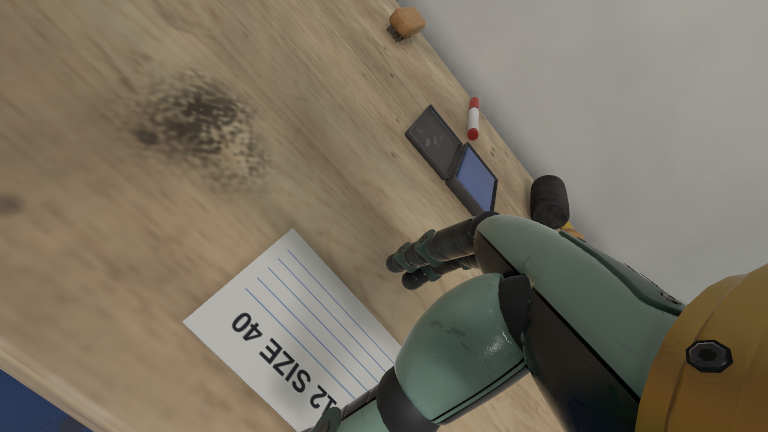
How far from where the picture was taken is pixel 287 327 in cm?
16.3

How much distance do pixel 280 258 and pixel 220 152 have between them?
71 mm

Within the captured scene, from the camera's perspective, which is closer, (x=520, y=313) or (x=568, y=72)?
(x=520, y=313)

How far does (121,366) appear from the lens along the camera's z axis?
117 millimetres

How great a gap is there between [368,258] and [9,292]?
167 mm

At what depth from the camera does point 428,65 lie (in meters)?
0.53

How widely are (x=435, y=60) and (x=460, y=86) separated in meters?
0.07

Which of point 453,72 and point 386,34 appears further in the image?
point 453,72

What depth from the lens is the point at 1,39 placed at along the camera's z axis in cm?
13.7

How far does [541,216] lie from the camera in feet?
1.69

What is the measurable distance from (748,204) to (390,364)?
0.76m

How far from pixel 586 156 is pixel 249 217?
65.7cm

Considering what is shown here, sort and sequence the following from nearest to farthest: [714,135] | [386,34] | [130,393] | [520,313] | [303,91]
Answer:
[520,313] → [130,393] → [303,91] → [386,34] → [714,135]

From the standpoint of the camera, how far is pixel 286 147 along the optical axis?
224 millimetres

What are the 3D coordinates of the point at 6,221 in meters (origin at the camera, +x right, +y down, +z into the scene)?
(-0.134, 0.002, 0.113)

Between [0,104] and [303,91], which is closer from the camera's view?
[0,104]

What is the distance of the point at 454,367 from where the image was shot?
72 mm

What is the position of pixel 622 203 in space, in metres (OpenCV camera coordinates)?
(0.483, -0.025, 0.648)

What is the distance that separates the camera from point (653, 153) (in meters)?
0.58

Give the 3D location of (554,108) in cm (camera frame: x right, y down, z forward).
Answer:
(31.9, -20.1, 59.8)

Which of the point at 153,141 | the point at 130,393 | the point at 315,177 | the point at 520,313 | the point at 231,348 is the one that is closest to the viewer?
the point at 520,313

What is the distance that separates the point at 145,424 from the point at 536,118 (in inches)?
26.87

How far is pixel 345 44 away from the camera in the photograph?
14.11 inches
